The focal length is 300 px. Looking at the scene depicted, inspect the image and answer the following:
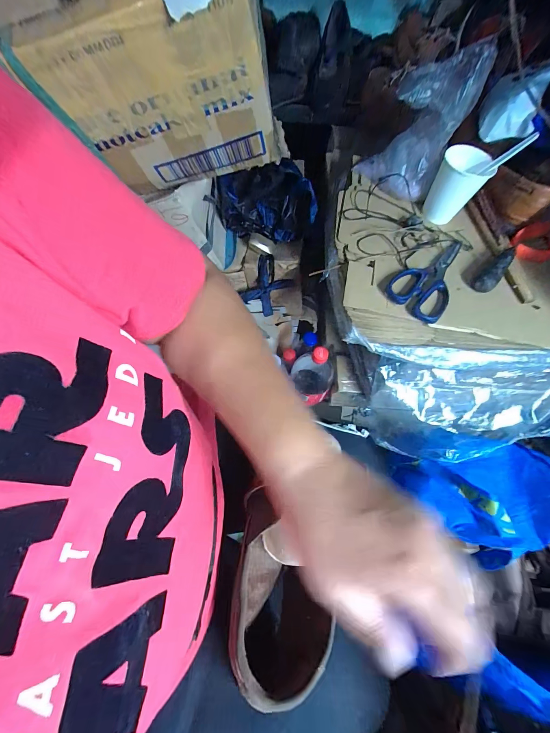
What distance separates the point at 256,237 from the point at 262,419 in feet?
1.49

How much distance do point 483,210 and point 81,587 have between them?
25.67 inches

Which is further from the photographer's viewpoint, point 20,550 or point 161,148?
point 161,148

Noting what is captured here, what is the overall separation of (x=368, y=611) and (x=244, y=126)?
513 mm

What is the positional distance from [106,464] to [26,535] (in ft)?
0.13

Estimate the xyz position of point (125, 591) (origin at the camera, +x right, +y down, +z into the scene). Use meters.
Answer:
(-0.077, 0.115, 0.153)

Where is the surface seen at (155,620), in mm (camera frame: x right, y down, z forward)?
(-66, 141, 165)

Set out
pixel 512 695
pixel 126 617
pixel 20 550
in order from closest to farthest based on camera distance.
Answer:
pixel 20 550
pixel 126 617
pixel 512 695

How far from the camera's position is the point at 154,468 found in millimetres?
170

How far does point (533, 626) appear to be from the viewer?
1.597 ft

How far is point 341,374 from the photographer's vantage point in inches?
25.58

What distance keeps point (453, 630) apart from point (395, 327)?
0.34m

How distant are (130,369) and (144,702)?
17.3cm

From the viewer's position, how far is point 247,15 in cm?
30.2

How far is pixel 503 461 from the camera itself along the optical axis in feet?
1.67

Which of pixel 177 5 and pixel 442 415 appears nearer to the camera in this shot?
pixel 177 5

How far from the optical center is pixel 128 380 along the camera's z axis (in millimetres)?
166

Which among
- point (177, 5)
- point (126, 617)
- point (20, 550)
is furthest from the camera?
point (177, 5)

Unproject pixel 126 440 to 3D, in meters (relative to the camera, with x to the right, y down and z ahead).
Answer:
(-0.079, 0.040, 0.158)

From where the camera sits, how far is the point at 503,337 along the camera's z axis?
0.40 meters

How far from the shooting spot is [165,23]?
28.3cm

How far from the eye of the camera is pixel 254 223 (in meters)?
0.57

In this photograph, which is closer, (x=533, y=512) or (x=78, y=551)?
(x=78, y=551)
